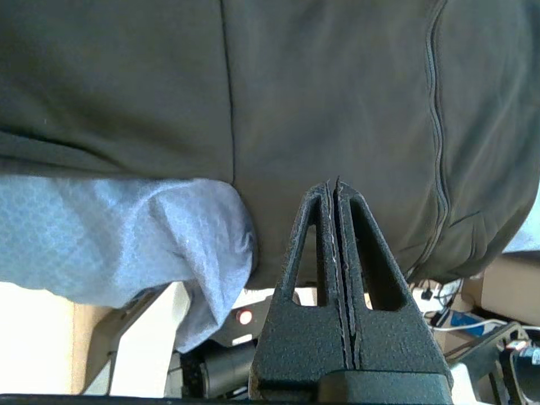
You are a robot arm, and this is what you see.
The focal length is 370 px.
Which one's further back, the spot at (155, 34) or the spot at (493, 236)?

the spot at (493, 236)

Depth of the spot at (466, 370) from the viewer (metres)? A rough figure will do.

0.47 metres

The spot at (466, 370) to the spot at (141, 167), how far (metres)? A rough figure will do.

0.49 metres

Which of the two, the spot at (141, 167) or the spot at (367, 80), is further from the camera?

the spot at (367, 80)

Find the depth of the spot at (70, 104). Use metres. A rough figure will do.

0.22 metres

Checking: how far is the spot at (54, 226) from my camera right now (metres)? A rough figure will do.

0.23 metres

